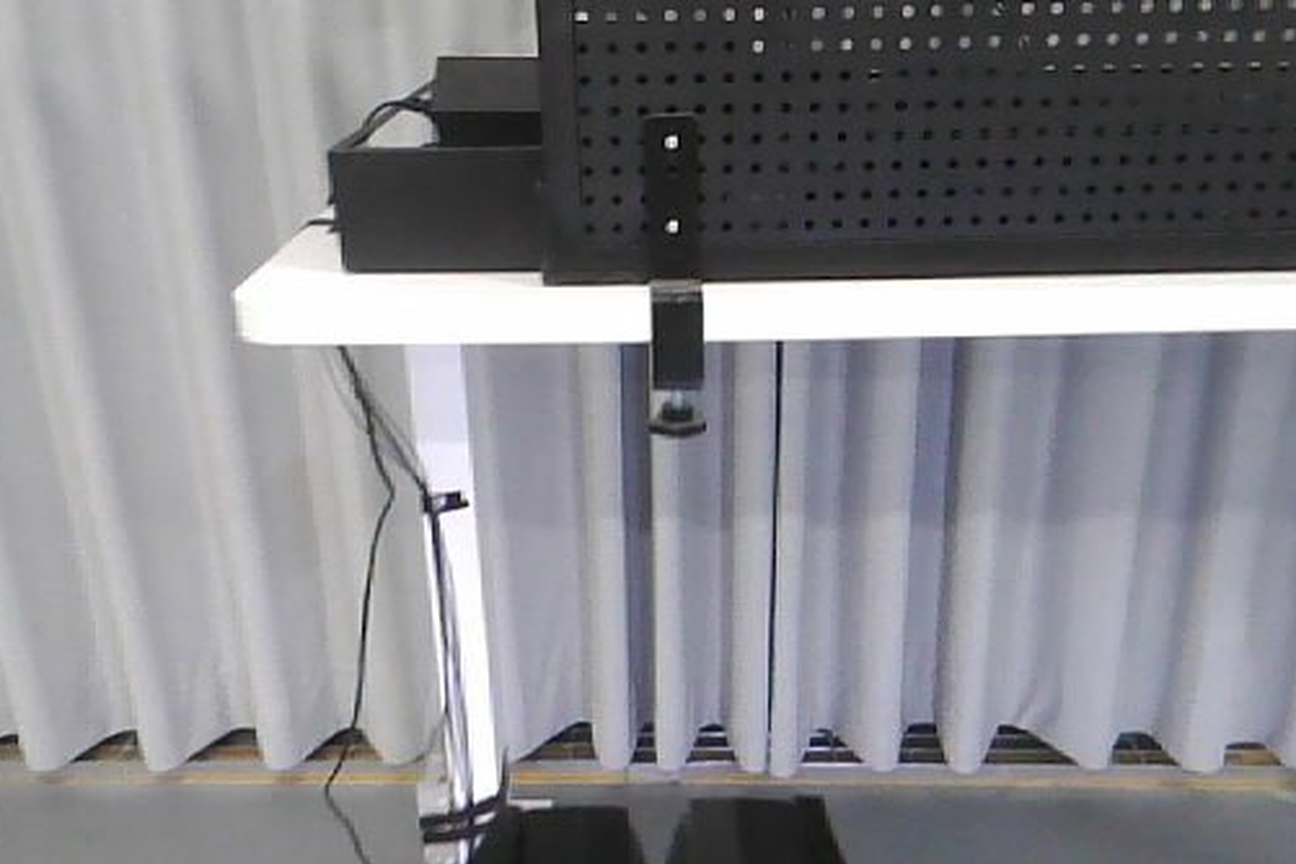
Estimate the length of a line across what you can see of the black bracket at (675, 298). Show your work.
Real size ≈ 18.4 cm
Edge pixels: (671, 114), (678, 435)
Apparent size = √((678 - 671)² + (435 - 114)²) = 321 px
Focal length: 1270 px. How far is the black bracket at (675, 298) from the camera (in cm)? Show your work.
Depth = focal length × real size / apparent size = 1270 × 18.4 / 321 = 72.8 cm
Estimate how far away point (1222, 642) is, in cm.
163.1
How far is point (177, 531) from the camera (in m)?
1.64
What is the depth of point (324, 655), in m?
1.72
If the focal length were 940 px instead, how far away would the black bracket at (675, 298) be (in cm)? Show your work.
Depth = focal length × real size / apparent size = 940 × 18.4 / 321 = 53.9 cm
